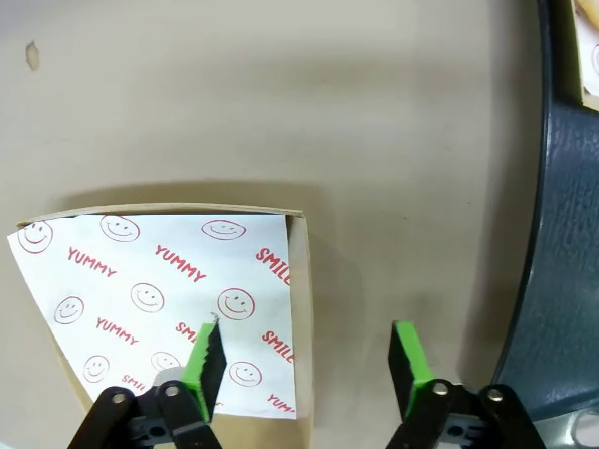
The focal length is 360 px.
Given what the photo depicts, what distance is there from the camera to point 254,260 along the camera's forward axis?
15.9 cm

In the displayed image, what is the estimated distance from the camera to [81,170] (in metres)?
0.152

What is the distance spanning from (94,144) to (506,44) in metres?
0.186

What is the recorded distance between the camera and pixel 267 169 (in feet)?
0.484

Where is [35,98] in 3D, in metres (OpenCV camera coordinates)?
(-0.132, -0.064, 0.142)

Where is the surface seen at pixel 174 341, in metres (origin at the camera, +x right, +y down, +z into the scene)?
(-0.066, 0.061, 0.178)

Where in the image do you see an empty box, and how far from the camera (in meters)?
(295, 289), 0.164 meters

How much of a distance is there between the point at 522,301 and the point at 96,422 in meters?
0.179

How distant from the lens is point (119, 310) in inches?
6.51

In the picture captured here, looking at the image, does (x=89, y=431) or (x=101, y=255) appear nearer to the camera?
(x=89, y=431)

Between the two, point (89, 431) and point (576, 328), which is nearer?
point (89, 431)

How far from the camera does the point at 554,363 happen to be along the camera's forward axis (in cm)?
16.5

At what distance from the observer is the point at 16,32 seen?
0.130m

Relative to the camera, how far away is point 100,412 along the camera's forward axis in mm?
81

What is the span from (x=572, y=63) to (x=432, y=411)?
0.415 feet

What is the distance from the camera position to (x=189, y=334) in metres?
0.176

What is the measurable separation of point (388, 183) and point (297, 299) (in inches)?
2.62

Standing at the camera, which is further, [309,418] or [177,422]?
[309,418]
